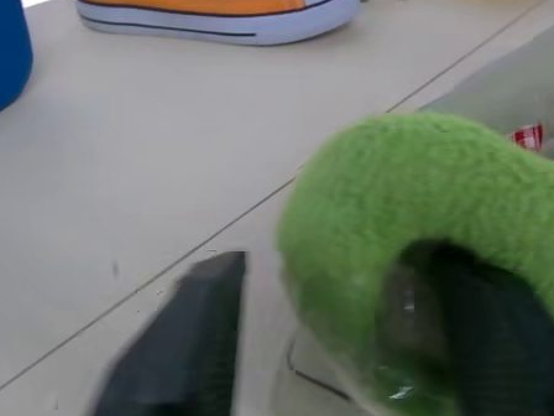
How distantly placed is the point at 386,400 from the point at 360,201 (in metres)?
0.041

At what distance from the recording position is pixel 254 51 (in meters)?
0.448

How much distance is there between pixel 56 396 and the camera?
211mm

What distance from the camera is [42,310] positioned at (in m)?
0.246

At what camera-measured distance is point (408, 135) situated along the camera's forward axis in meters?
0.085

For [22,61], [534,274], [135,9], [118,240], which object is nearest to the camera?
[534,274]

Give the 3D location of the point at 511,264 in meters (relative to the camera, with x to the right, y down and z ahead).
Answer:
(0.040, 0.010, 0.082)

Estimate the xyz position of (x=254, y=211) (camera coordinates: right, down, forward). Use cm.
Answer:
(-1.4, 0.2, 29.8)

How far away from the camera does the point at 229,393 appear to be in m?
0.077

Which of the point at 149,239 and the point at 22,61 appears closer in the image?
the point at 149,239

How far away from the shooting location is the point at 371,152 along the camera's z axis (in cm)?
8.7

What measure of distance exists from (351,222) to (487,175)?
2.4cm

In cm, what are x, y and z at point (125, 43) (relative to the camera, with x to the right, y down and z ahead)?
(-13.8, -15.0, 45.9)

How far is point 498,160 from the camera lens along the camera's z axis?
0.080 metres

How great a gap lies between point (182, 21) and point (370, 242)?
41.4 cm

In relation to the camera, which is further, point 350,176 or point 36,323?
point 36,323

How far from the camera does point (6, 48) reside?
0.365m

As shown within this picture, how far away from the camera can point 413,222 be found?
0.085 meters

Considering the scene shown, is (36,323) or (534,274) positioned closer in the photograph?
(534,274)

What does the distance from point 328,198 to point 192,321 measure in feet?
0.110

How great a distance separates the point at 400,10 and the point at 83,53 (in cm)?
32.3

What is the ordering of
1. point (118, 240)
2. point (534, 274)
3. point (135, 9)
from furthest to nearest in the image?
point (135, 9)
point (118, 240)
point (534, 274)

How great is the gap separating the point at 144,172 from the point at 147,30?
19.9cm
